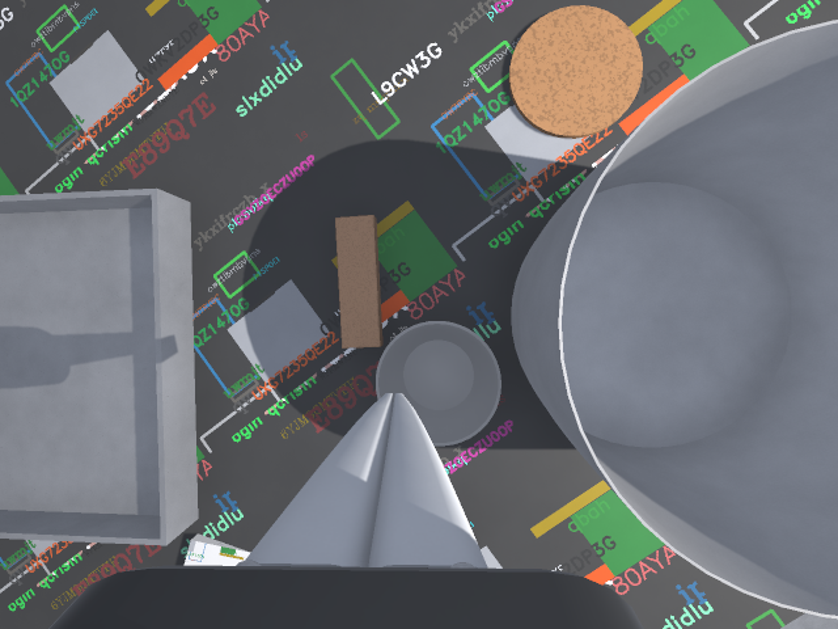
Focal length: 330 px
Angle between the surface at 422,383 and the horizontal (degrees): 0
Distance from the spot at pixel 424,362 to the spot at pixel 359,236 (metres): 0.11
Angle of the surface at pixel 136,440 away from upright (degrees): 90
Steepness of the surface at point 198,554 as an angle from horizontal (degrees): 9
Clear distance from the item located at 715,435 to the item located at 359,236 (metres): 0.10
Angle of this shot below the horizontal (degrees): 85
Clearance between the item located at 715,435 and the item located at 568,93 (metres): 0.04
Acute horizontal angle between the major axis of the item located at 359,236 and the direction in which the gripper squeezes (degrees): 87
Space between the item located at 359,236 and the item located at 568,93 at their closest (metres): 0.14
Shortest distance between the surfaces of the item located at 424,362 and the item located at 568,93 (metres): 0.16
